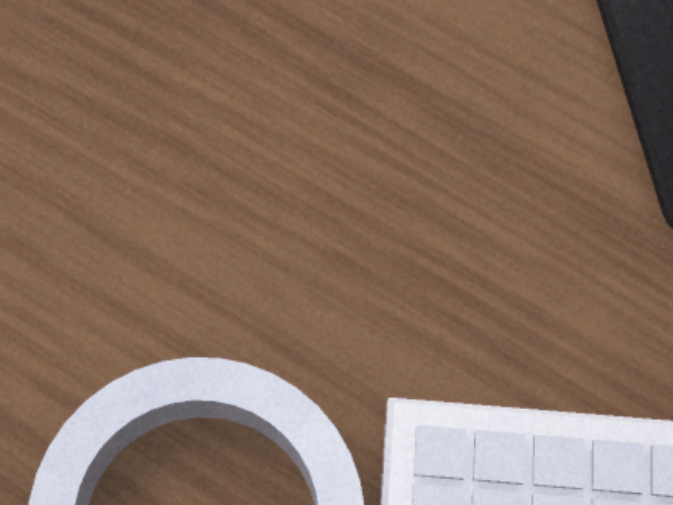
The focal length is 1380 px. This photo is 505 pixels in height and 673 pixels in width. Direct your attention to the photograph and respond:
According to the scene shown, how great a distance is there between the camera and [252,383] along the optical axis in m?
0.442

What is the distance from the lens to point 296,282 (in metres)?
0.479

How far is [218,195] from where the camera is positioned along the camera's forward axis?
0.490m

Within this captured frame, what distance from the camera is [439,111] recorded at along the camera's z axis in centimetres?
50.4

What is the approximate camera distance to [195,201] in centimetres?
48.8

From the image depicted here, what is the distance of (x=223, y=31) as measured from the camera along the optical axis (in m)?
0.512

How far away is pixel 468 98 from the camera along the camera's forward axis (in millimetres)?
506

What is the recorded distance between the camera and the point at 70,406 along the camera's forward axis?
462 millimetres
